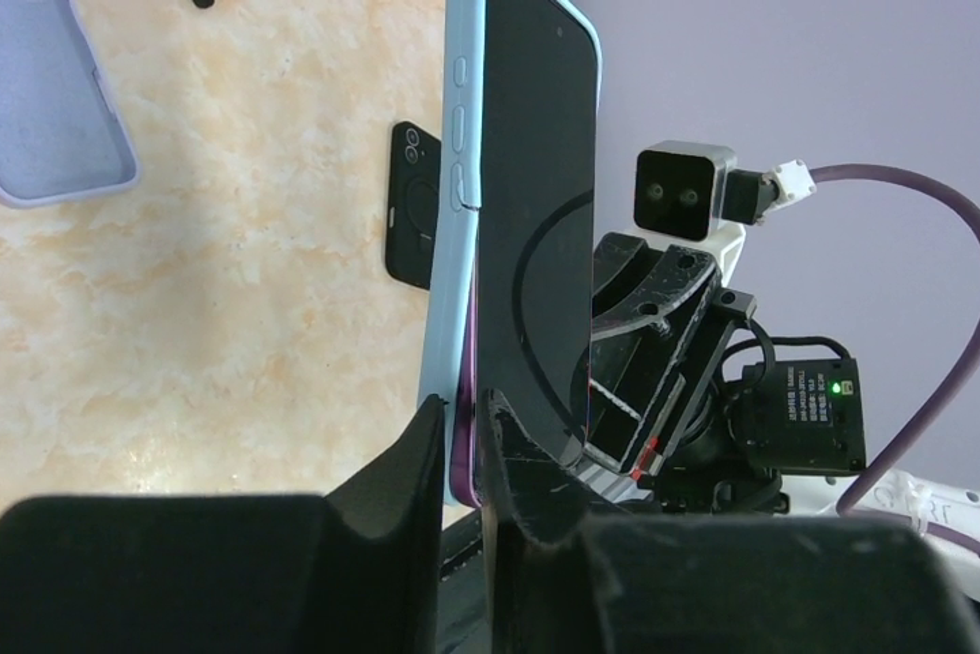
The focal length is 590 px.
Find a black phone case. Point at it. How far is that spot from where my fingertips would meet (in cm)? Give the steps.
Where the fingertips would meet: pixel (465, 403), depth ≈ 14.9 cm
Black phone case: pixel (414, 170), depth ≈ 54.4 cm
Ahead = object depth - fingertip depth = 54.4 - 14.9 = 39.5 cm
Right of the fingertips ≈ -4.7 cm
Down from the fingertips ≈ -16.3 cm
Total distance = sqrt(ahead^2 + right^2 + down^2) = sqrt(39.5^2 + (-4.7)^2 + (-16.3)^2) = 43.0 cm
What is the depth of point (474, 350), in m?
0.146
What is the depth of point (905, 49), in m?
0.663
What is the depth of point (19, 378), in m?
0.297
